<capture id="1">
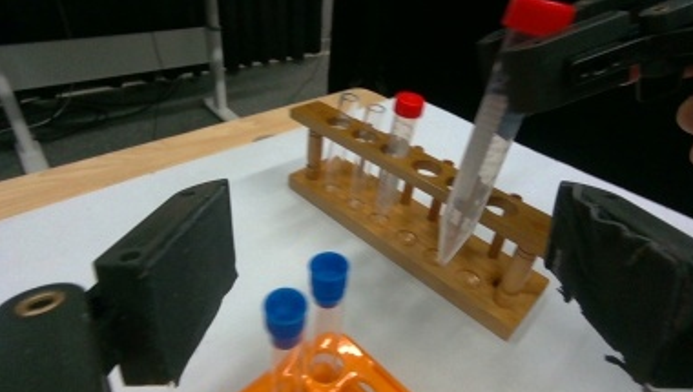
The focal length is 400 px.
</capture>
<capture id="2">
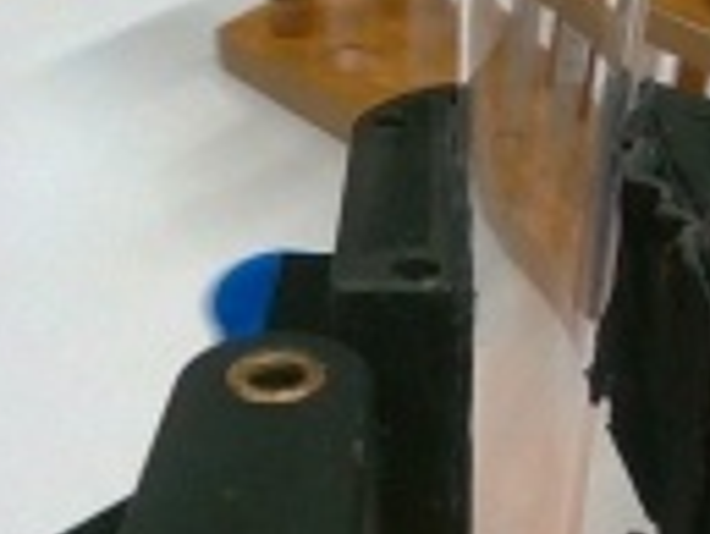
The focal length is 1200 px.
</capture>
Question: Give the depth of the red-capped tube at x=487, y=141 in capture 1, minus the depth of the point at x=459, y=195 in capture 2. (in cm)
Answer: 6.9 cm

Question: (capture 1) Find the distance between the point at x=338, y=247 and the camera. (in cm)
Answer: 33.6 cm

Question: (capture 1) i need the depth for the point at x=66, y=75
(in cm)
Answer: 142.5 cm

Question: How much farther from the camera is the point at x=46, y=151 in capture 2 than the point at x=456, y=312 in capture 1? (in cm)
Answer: 5.8 cm

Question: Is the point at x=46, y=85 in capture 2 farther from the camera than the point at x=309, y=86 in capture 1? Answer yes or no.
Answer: no

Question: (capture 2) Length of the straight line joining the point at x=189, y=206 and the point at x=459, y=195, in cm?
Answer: 25.2 cm

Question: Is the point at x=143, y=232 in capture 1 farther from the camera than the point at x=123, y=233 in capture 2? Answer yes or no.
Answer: no

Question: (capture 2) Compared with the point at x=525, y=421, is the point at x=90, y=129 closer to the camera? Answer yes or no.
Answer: no

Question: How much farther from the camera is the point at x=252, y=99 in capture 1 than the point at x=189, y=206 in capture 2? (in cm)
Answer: 171.5 cm

